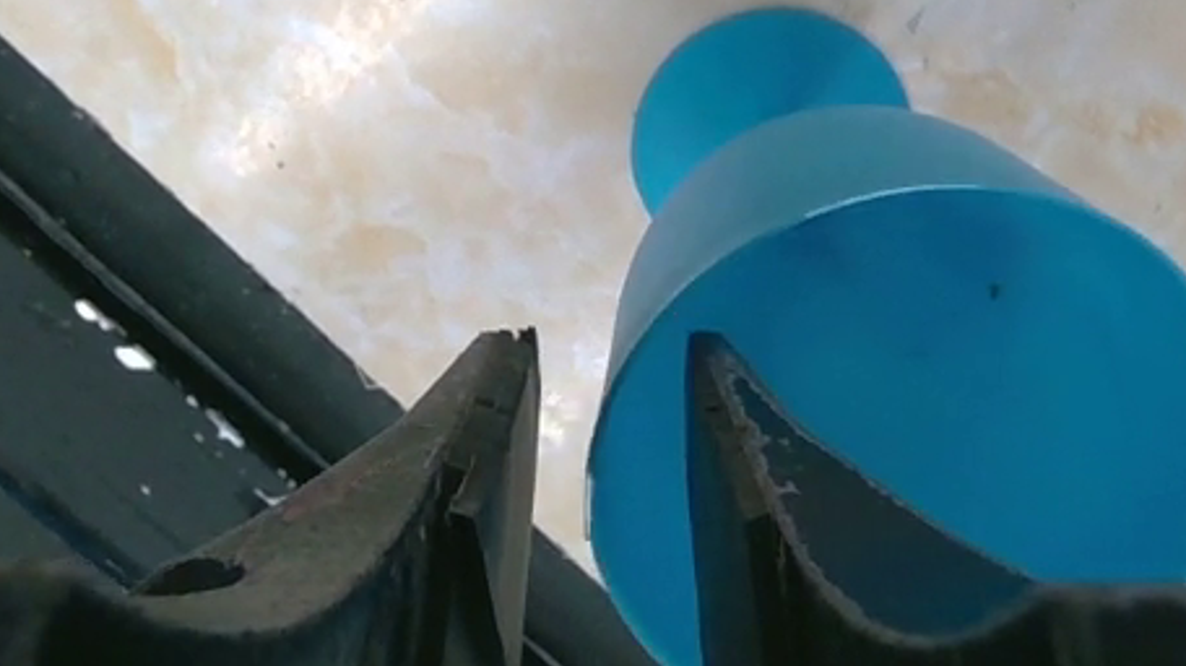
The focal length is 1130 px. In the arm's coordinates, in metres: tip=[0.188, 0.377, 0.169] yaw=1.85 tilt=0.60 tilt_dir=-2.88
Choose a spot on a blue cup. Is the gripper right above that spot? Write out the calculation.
Blue cup: at (979, 336)
Where the gripper would land: (604, 118)
Offset right in the image ~ 0.064 m
Offset up in the image ~ -0.014 m
Image right, in the arm's axes = (cos(yaw), sin(yaw)) = (cos(1.85), sin(1.85)) = (-0.276, 0.961)
Image up, in the arm's axes = (-sin(yaw), cos(yaw)) = (-0.961, -0.276)
Move = offset right * image right + offset up * image up = 0.064 * (-0.276, 0.961) + (-0.014) * (-0.961, -0.276) = (-0.004, 0.065) m
Target = tip + move = (0.188, 0.377) + (-0.004, 0.065) = (0.184, 0.442) m
Length of the move = sqrt((-0.004)**2 + 0.065**2) = 0.065 m
Lined up (within 0.02 m)? 0.065 >= 0.02, so no
